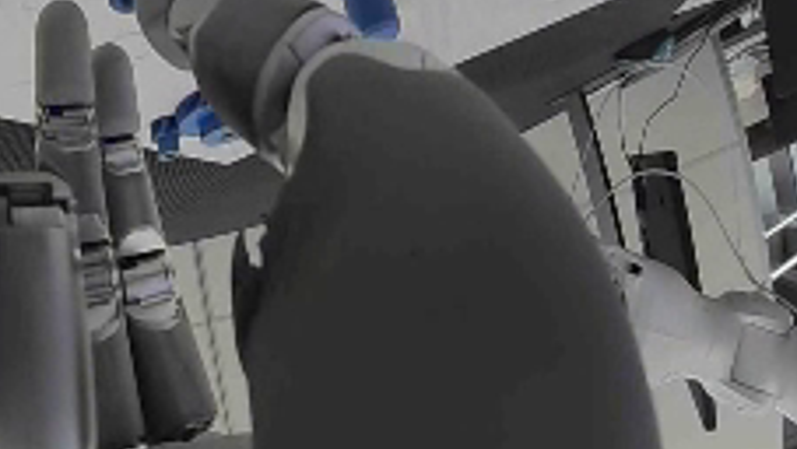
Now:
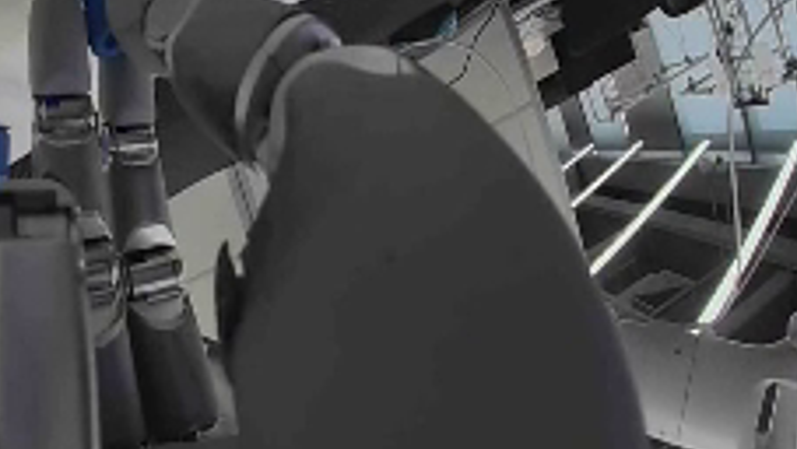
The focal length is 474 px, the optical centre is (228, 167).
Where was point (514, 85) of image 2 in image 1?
[721, 124]
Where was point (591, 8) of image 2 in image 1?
out of view
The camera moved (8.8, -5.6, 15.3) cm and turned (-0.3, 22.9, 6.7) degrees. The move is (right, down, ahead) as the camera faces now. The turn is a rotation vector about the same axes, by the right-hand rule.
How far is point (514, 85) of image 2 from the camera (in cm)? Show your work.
In image 1: (721, 124)
Lens distortion: too large to triangulate
Depth by eye ≈ 124.3 cm
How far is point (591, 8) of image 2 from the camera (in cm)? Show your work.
In image 1: out of view, so can't triangulate
Depth by eye ≈ 94.5 cm
